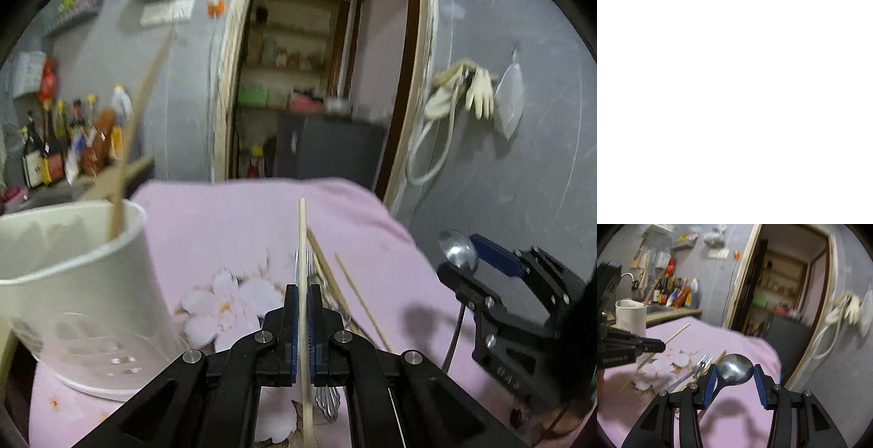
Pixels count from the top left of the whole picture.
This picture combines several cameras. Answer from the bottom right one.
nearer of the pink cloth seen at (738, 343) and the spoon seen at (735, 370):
The spoon.
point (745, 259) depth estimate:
24.7 in.
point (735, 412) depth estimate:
6.0 in.
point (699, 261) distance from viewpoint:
27.6 in.
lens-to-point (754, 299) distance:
69.8 in.
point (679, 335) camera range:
13.8 in.
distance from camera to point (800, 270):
56.6 in.
